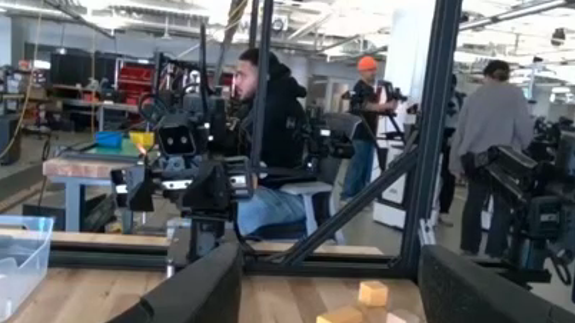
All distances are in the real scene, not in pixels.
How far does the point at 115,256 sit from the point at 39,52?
494.0 cm

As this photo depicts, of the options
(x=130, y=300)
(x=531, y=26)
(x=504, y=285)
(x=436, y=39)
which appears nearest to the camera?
(x=504, y=285)

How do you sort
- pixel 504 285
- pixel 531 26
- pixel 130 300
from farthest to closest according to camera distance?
pixel 531 26 → pixel 130 300 → pixel 504 285

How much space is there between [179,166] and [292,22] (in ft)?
14.45

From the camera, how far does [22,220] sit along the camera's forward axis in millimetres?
711

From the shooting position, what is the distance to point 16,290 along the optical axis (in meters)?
0.57

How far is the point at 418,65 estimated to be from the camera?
13.113 ft

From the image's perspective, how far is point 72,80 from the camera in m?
4.87

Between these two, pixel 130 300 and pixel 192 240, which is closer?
pixel 130 300

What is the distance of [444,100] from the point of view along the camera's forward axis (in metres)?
0.76

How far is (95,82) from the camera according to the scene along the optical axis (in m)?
4.77

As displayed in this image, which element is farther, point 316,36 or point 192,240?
point 316,36

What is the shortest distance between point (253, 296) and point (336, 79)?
13.917 feet

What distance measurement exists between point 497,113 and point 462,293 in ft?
10.68

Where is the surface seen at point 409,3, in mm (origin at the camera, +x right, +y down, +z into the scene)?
(1087, -1399, 4160)

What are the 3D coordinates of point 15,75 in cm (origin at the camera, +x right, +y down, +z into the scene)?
(-280.0, -88.6, 483.9)

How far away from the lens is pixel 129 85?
4813 millimetres

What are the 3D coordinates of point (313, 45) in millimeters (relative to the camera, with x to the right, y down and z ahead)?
(274, -1188, 4809)

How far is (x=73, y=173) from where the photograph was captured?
168.1 centimetres

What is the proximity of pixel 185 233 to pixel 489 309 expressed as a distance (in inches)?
31.16

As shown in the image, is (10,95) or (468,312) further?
(10,95)

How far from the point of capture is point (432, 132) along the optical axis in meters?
0.77

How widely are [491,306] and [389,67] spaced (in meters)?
4.28
